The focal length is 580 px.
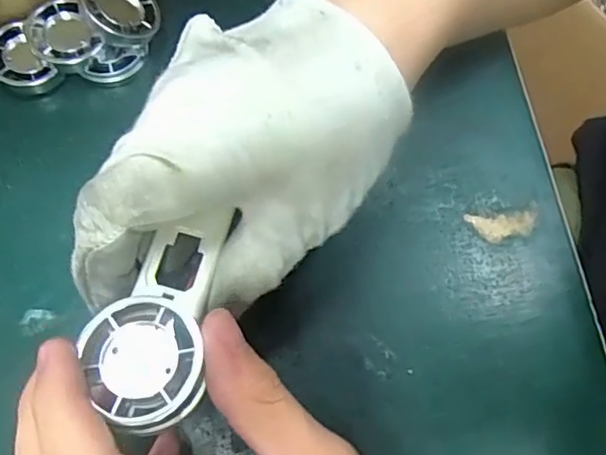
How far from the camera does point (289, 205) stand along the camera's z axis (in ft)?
0.613

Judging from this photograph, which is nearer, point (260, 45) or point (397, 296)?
point (260, 45)

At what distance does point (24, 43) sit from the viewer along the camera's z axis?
290mm

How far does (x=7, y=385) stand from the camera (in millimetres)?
239

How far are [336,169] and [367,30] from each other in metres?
0.048

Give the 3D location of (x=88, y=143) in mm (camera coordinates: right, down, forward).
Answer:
(-106, -41, 285)

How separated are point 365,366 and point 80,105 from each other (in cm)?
18.8

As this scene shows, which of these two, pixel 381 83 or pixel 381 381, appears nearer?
pixel 381 83

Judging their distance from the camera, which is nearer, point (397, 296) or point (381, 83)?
point (381, 83)

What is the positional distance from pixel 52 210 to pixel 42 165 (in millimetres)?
25

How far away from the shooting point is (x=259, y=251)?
0.194m

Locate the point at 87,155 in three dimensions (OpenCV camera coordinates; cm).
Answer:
(-10.5, -3.5, 28.3)

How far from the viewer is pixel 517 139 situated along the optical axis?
295 millimetres

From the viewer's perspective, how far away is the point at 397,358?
252 millimetres

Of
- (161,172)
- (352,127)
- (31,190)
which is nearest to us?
(161,172)

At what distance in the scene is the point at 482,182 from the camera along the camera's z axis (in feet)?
0.934

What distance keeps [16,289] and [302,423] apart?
0.156m

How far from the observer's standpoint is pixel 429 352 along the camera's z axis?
0.253 m

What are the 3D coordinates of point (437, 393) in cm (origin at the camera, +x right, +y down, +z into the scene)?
(5.8, 7.1, 24.7)

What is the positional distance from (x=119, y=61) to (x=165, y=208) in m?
0.152

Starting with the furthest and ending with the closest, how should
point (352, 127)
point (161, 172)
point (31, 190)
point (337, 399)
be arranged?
point (31, 190)
point (337, 399)
point (352, 127)
point (161, 172)

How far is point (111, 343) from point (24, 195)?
5.31 inches

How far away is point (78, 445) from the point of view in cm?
14.2
